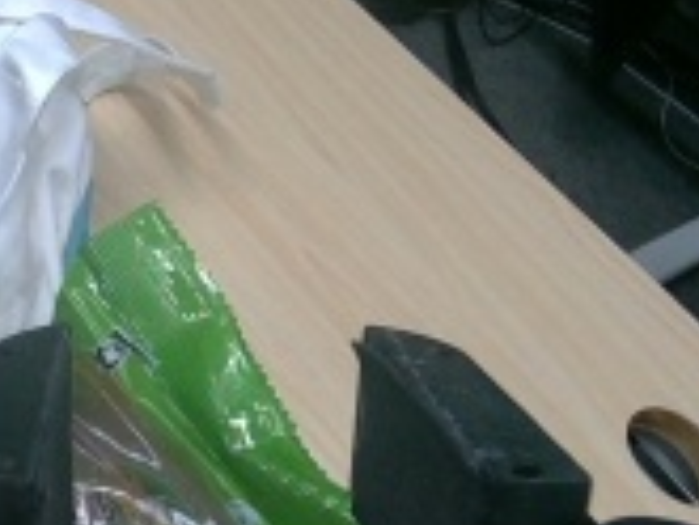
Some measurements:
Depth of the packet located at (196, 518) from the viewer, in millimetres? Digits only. 201
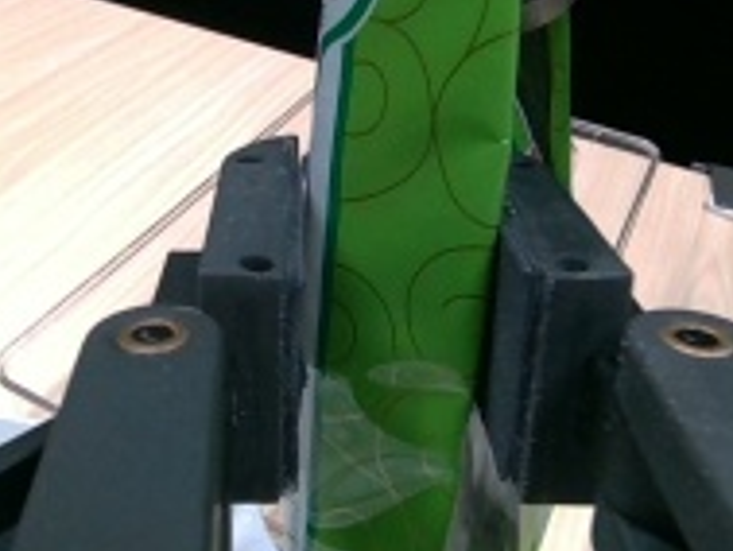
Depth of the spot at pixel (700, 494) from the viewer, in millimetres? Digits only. 62
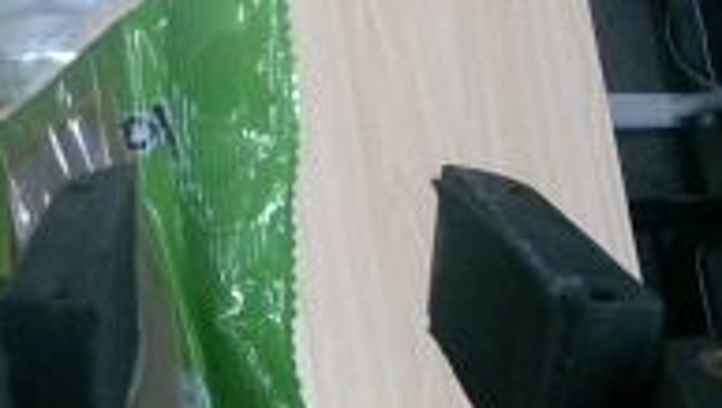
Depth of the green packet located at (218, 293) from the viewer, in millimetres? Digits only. 138
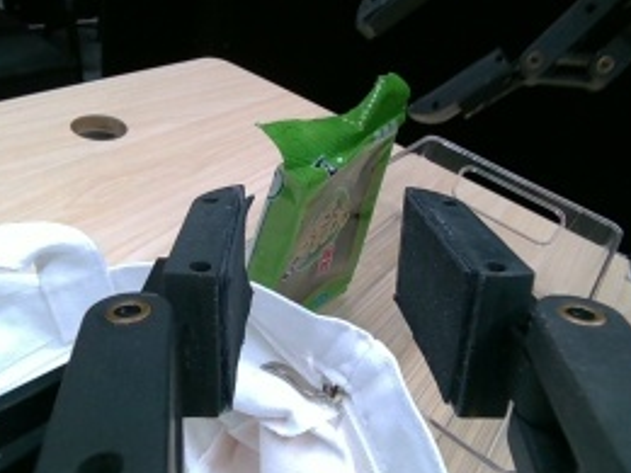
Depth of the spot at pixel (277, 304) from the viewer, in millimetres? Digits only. 197
